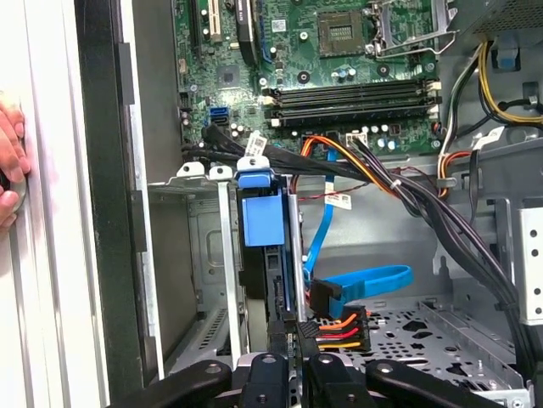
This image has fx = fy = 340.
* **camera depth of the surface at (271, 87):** 320 millimeters
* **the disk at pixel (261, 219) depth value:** 181 millimeters
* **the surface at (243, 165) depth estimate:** 180 millimeters
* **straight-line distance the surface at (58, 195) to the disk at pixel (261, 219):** 278 millimeters
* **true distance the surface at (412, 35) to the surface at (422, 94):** 60 millimeters
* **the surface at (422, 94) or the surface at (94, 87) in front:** the surface at (94, 87)
